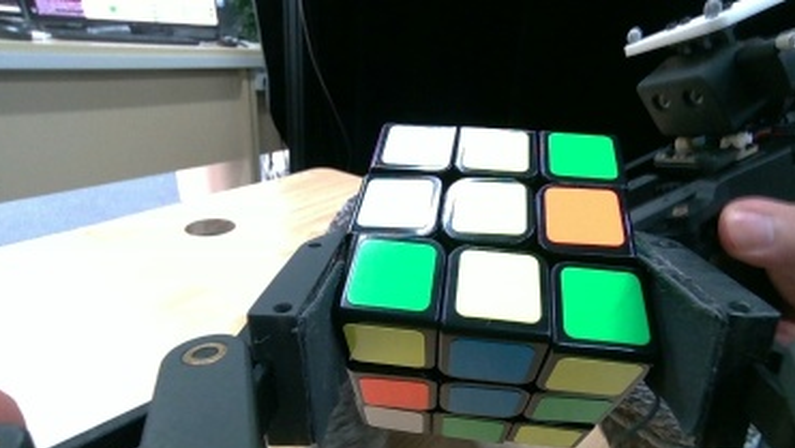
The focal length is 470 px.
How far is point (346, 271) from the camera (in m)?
0.090
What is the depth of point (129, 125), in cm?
147.3
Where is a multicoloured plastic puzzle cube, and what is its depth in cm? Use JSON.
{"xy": [493, 318], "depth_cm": 8.3}
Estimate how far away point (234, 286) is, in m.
0.384
